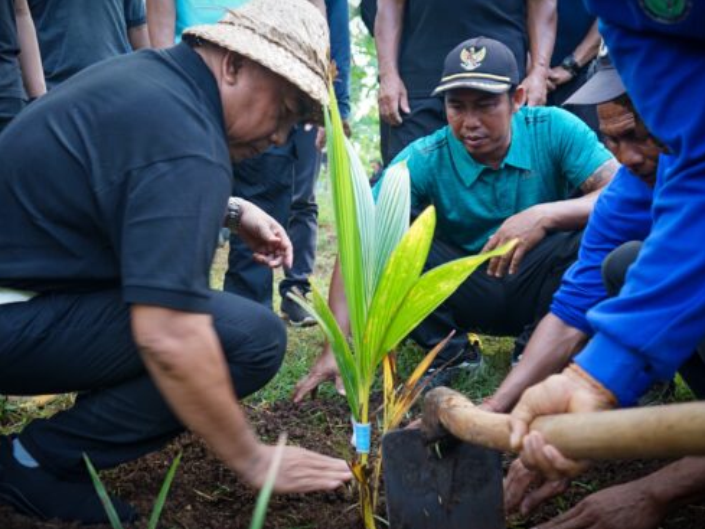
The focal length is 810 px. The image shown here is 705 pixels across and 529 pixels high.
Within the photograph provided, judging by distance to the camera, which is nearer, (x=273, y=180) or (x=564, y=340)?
(x=564, y=340)

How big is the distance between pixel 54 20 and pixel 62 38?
0.28 ft

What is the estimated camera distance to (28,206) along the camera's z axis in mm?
1661

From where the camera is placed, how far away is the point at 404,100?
136 inches

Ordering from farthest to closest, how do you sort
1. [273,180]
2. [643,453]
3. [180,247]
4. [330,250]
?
[330,250]
[273,180]
[180,247]
[643,453]

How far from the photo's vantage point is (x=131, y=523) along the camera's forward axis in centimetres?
182

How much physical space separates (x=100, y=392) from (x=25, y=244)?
38 cm

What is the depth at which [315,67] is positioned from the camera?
1722mm

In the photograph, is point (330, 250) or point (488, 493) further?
point (330, 250)

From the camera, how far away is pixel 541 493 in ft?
6.05

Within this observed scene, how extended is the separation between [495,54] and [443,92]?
22 cm

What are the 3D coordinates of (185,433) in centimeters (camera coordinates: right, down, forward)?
(-49, 50, 238)

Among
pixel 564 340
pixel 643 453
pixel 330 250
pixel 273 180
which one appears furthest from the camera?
pixel 330 250

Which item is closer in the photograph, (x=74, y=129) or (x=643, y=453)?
(x=643, y=453)

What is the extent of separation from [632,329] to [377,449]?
1141mm

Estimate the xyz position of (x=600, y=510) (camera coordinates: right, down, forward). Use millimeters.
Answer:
(519, 516, 1702)

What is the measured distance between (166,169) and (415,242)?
1.79ft

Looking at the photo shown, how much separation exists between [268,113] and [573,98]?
896 mm

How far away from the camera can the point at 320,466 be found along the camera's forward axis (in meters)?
1.69

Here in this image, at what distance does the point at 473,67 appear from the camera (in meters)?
2.83

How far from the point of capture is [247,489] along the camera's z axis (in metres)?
2.04

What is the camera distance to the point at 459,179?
2.99 meters

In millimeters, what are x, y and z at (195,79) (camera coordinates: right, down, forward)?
(-328, -385, 1680)
